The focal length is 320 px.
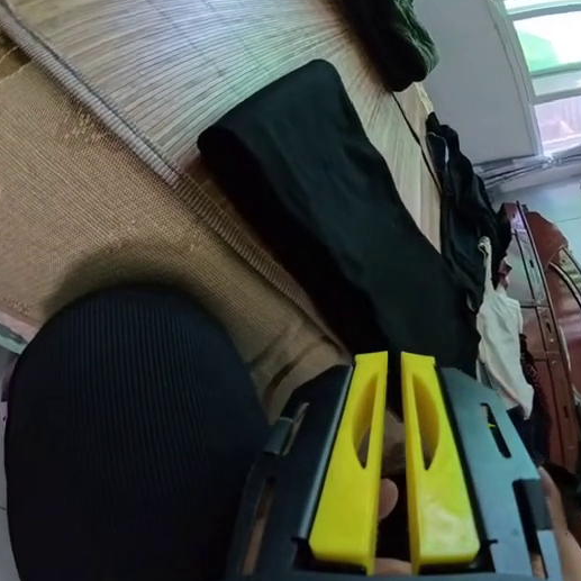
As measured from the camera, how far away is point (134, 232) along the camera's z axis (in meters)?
0.177

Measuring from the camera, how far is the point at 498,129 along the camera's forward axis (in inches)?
79.96

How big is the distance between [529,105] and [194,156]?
2.701 m

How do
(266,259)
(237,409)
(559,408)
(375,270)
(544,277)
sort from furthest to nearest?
1. (544,277)
2. (559,408)
3. (375,270)
4. (266,259)
5. (237,409)

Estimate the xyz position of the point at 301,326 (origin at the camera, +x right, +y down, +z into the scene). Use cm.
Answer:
(0.8, 2.7, 24.1)

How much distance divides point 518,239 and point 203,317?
232.4 cm

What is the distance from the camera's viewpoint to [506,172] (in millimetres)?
2238

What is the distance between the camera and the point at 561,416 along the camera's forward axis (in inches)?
39.23

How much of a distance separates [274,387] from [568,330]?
1890mm

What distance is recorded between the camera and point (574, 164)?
1.913 meters

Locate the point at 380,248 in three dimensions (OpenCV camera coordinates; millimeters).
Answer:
(97, -48, 344)

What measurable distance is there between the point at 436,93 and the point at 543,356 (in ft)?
6.465

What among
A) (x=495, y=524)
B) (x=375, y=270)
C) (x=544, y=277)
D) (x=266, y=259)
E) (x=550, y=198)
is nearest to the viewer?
(x=495, y=524)

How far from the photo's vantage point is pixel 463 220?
93.7cm

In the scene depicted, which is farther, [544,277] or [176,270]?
[544,277]

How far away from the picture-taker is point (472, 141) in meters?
2.196

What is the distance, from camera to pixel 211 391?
155 mm

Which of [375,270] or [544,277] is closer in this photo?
[375,270]

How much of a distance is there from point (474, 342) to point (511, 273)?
143.5 centimetres

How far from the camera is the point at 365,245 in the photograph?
1.014 ft

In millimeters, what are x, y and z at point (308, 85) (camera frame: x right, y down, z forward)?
(4, -198, 284)

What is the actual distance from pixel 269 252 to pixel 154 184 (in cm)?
8.9
